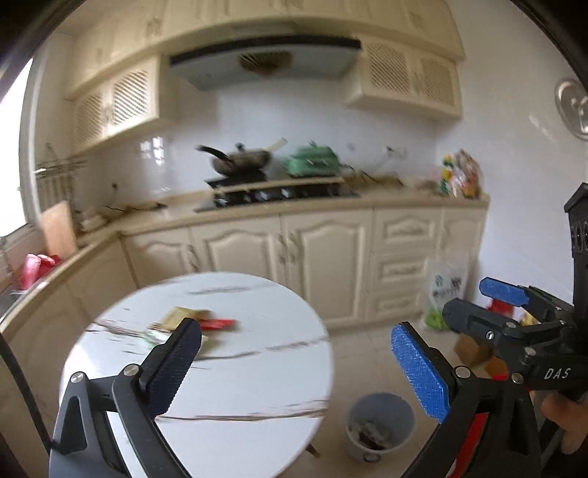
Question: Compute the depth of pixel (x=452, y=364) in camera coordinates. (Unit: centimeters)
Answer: Depth: 91.4 cm.

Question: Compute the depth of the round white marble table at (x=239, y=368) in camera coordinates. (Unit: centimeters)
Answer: Depth: 30.5 cm.

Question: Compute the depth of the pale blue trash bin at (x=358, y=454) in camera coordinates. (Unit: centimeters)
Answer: Depth: 59.5 cm.

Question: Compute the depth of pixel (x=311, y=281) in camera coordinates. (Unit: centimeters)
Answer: Depth: 111.1 cm.

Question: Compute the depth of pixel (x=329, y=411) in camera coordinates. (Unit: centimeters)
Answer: Depth: 80.5 cm.

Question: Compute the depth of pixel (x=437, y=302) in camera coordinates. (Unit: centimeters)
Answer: Depth: 113.4 cm.

